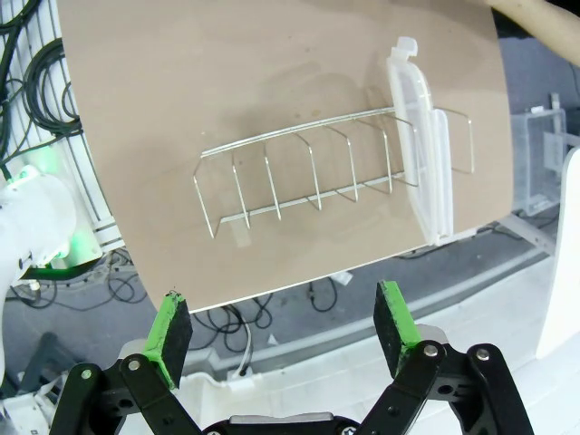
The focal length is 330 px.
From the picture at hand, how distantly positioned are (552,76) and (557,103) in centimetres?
16.6

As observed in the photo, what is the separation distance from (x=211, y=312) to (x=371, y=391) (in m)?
0.815

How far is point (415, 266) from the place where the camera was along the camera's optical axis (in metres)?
1.563

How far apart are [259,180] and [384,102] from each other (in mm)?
187

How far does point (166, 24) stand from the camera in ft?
1.048

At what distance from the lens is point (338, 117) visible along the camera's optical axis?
38.6 centimetres

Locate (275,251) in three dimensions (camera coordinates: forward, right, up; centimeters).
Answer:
(43.9, -1.8, -3.6)

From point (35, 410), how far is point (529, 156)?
2.674m

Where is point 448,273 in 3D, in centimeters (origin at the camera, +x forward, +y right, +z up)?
(161.0, 84.3, -25.8)

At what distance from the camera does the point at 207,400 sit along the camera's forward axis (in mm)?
1377

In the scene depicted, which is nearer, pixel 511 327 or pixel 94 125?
pixel 94 125

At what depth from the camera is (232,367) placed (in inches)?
60.96

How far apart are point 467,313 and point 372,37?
1606mm

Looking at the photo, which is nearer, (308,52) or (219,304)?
(308,52)

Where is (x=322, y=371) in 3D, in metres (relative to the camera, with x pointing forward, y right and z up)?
(1.476, 0.156, -0.702)

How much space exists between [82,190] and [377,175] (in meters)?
0.483

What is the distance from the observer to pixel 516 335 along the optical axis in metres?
1.268

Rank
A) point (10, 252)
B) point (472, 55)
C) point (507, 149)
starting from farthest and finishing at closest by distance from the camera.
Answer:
point (507, 149)
point (472, 55)
point (10, 252)

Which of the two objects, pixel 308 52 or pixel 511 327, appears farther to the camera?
pixel 511 327

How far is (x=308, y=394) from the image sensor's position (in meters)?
1.362

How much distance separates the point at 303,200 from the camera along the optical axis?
1.364 ft

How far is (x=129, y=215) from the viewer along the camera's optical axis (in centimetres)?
39.3

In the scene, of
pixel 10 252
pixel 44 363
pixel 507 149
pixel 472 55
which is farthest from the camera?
pixel 44 363
